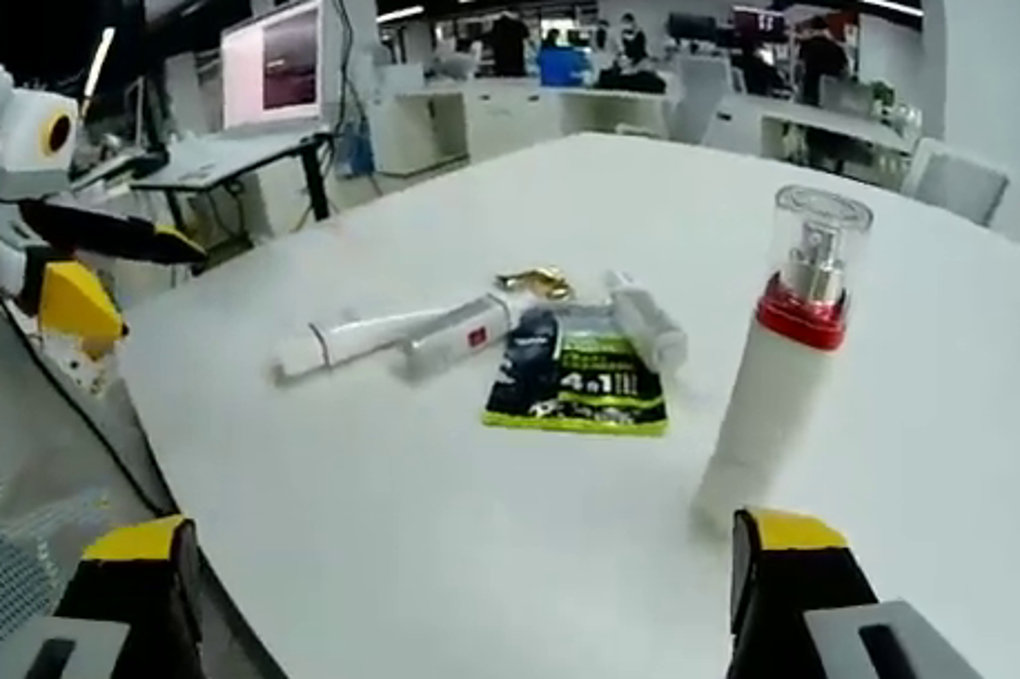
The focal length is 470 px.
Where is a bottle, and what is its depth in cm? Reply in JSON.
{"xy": [805, 308], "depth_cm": 13.7}
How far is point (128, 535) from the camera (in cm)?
8.2
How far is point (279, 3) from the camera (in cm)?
71.2
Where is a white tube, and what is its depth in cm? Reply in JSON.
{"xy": [328, 346], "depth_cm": 35.2}
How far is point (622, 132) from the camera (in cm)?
223.3
